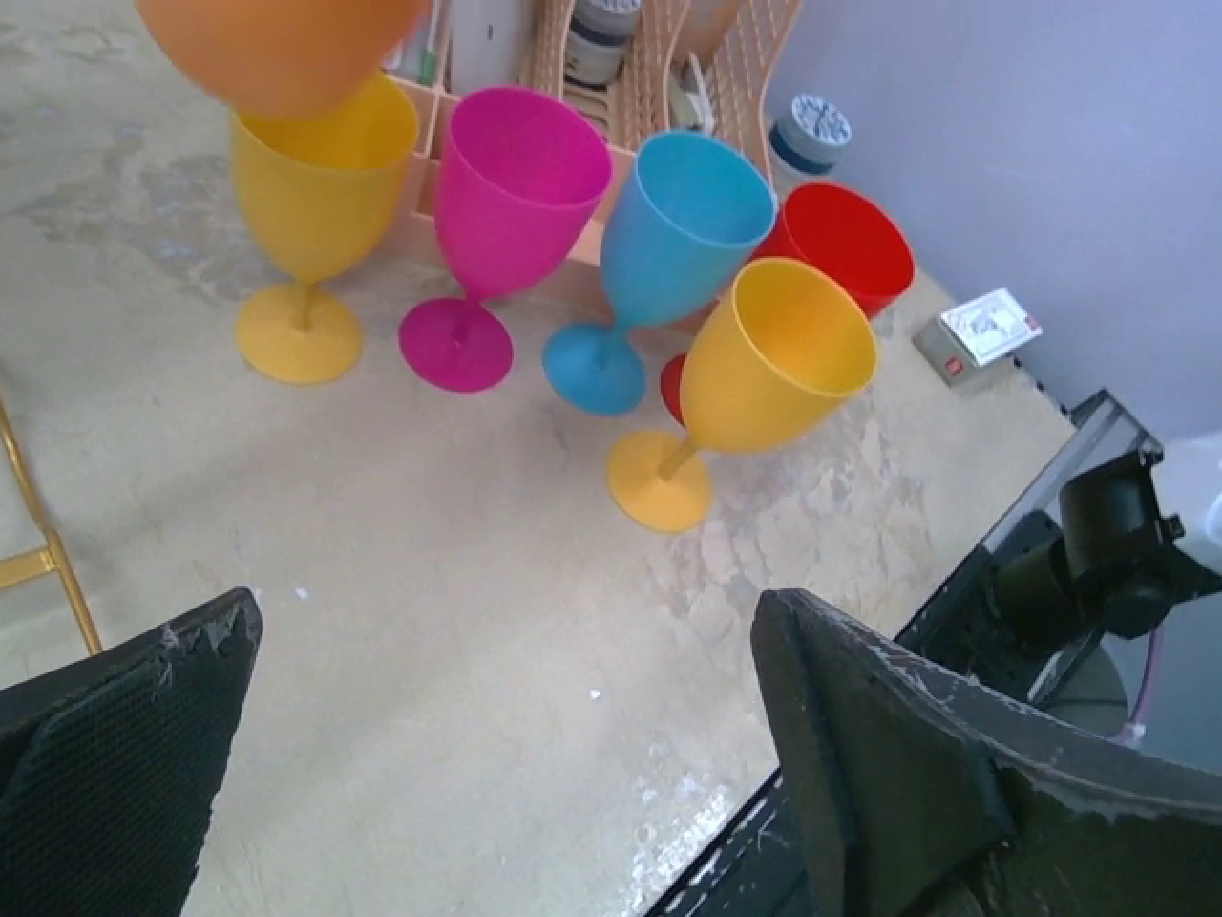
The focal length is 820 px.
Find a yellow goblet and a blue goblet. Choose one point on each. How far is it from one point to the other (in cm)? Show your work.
Yellow goblet: at (781, 310), depth ≈ 43.5 cm
Blue goblet: at (680, 172), depth ≈ 46.1 cm
Gap across the image ≈ 9.6 cm
Depth gap = 46.1 − 43.5 = 2.6 cm
Total distance = √(gap across the image² + depth gap²) = √(9.6² + 2.6²) = 9.9 cm
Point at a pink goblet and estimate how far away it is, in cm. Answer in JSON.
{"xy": [505, 148], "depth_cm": 43.1}
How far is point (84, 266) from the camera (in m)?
0.473
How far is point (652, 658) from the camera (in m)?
0.471
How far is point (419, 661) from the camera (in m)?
0.426
